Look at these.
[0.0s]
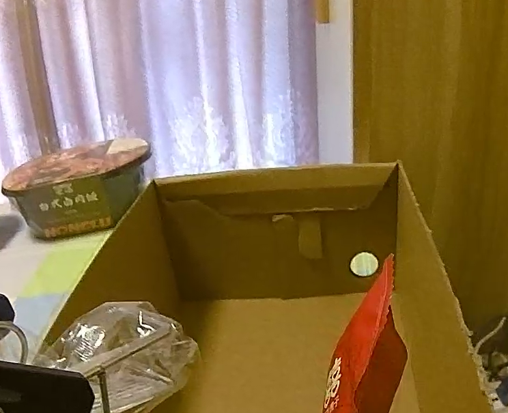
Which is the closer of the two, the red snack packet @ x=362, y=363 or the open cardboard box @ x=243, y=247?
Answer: the red snack packet
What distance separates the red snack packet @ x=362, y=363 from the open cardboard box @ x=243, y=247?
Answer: 353 mm
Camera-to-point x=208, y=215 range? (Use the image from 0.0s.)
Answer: 450 mm
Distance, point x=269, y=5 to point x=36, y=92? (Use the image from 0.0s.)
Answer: 776 mm
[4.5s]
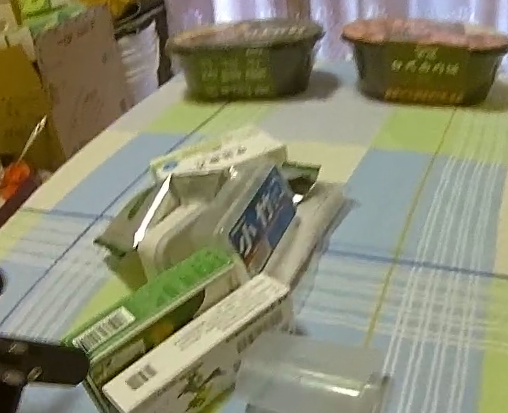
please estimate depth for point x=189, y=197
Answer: 386 mm
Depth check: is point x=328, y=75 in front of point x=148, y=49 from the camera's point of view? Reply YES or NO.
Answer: YES
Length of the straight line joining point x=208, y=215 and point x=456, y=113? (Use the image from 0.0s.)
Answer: 464 mm
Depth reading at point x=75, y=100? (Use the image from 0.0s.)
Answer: 1610 mm
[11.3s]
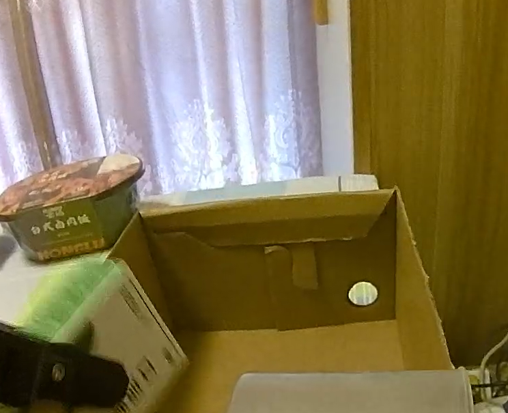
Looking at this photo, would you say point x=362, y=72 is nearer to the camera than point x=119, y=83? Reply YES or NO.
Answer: YES
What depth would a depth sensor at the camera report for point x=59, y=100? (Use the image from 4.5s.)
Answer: 1260 mm
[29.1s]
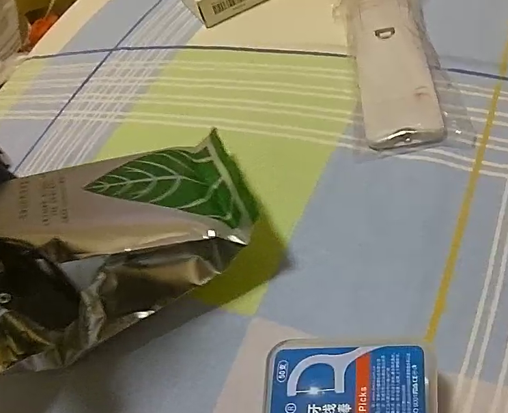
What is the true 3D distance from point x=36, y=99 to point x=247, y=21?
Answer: 180 mm
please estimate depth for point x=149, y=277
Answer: 194 mm
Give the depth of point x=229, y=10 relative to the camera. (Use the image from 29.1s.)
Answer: 366 mm
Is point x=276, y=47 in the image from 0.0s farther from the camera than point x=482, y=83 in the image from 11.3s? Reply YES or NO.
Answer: YES
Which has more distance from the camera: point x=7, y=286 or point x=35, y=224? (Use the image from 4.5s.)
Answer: point x=35, y=224
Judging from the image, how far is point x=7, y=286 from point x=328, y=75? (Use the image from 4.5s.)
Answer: 518 mm
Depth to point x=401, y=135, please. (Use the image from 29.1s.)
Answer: 241 mm
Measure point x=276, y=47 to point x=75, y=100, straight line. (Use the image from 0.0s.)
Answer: 665 mm
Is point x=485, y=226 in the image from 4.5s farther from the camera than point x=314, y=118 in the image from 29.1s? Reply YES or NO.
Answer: YES
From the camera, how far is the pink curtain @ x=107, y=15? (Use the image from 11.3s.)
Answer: 1477 mm
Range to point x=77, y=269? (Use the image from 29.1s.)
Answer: 185 mm
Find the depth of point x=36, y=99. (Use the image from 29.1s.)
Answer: 393 mm
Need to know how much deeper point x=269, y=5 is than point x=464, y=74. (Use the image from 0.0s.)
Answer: 765 mm
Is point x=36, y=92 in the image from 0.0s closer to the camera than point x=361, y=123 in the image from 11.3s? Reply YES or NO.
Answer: NO
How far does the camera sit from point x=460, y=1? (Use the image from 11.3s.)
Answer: 622 mm
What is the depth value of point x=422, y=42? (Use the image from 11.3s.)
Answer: 653 mm
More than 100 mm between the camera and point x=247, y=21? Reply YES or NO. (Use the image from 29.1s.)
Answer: YES
